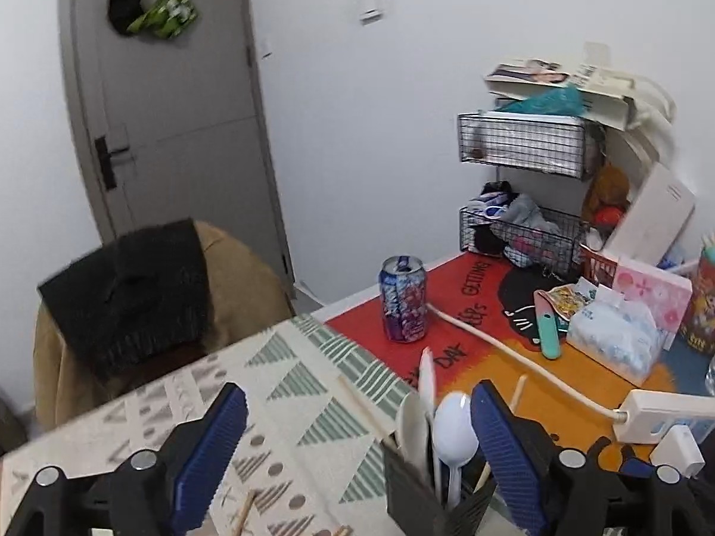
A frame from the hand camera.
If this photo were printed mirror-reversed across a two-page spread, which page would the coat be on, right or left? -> right
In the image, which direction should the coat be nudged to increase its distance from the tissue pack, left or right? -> left
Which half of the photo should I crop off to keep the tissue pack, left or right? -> left
